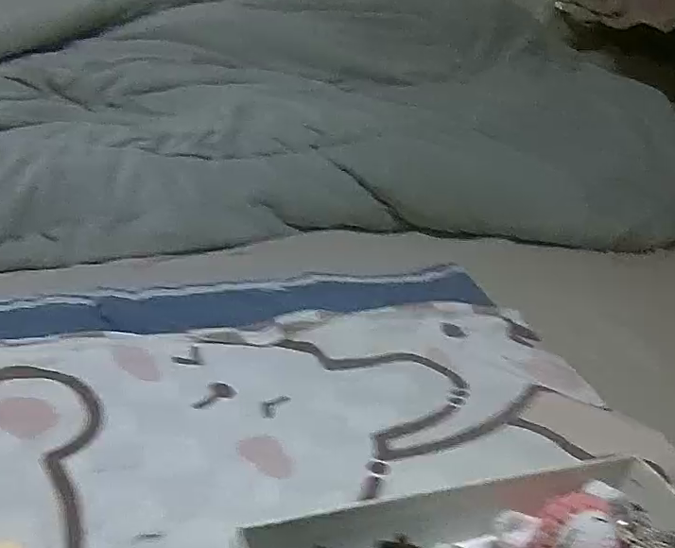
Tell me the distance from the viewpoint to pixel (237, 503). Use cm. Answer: approximately 42 centimetres
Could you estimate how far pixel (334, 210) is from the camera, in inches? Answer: approximately 34 inches
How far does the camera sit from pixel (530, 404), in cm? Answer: approximately 57 centimetres
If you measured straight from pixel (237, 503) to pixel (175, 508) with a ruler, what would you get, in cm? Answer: approximately 4 centimetres
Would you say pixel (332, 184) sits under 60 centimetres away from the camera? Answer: no
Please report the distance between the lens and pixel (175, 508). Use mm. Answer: approximately 404 millimetres
